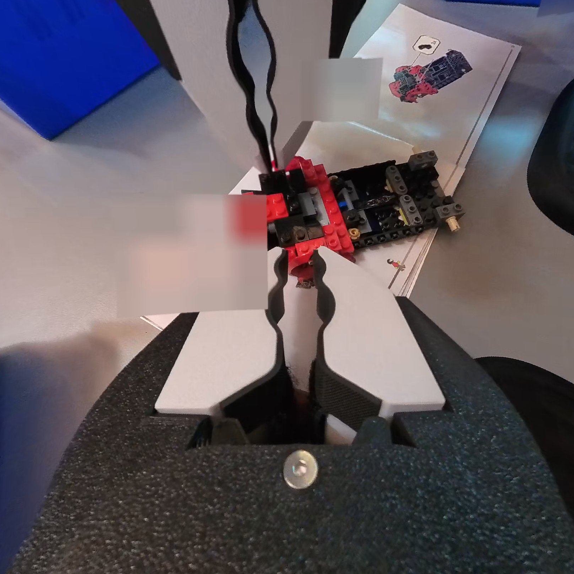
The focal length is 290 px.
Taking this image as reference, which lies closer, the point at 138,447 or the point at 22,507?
the point at 138,447

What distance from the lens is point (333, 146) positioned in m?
0.204

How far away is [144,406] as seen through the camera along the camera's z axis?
68mm

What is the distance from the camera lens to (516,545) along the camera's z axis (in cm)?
4.2

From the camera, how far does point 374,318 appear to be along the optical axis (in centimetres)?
8.6

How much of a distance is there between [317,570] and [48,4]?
274 millimetres

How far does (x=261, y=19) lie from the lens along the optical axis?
9.5cm

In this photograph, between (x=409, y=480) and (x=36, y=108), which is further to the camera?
(x=36, y=108)

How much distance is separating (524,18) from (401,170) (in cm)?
27.6

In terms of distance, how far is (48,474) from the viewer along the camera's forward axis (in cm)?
13.7

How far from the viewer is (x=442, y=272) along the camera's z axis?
168mm

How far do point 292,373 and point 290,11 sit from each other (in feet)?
0.487

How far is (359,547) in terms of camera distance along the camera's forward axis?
0.142 feet

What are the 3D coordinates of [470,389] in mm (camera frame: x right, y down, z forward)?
(43, 23, 66)

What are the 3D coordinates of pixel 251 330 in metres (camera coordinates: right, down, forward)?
(-0.010, 0.012, 0.085)

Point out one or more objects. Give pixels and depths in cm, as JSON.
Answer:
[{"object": "open instruction booklet", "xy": [440, 83], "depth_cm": 22.9}, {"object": "pale table", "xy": [70, 168], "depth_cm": 20.2}]

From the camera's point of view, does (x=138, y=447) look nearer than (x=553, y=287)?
Yes

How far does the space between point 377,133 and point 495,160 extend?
0.292 ft
